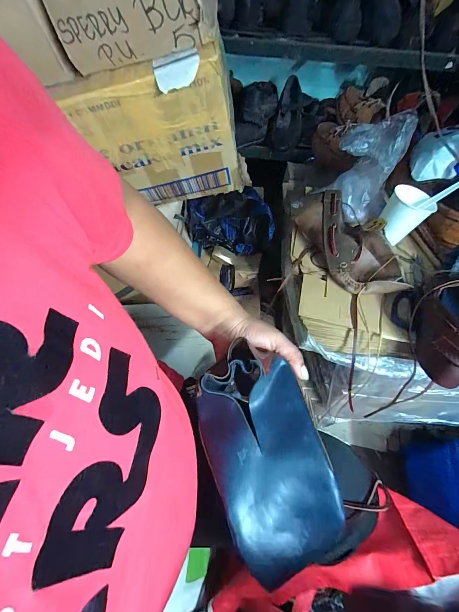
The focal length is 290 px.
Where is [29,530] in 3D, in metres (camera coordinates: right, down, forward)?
(-0.085, 0.096, 0.129)

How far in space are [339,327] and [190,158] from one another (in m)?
0.34

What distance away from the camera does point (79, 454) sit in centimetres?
14.8

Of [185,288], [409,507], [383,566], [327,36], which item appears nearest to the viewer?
[185,288]

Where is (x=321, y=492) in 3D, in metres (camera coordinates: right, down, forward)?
(0.088, 0.177, 0.279)

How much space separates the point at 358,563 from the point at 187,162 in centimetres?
61.8

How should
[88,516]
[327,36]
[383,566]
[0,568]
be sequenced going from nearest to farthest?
[0,568] → [88,516] → [383,566] → [327,36]

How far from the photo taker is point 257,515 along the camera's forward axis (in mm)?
273

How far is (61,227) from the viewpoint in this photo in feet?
0.56

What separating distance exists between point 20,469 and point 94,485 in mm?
39

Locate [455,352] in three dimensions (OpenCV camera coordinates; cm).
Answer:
(27.0, 5.5, 34.6)

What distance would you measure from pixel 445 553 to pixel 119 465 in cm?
44.9

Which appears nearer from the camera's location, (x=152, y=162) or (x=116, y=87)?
(x=116, y=87)

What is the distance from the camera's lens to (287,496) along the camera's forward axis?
280mm

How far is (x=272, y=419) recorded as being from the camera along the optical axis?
29.8cm

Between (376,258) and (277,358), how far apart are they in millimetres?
281

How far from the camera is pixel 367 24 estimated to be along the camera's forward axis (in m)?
0.64

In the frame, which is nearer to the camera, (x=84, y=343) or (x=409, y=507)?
(x=84, y=343)

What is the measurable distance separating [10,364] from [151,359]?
100mm

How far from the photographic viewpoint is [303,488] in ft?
0.92

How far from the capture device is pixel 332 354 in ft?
1.43

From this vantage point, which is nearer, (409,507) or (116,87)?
(116,87)

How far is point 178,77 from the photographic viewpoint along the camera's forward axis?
1.108ft
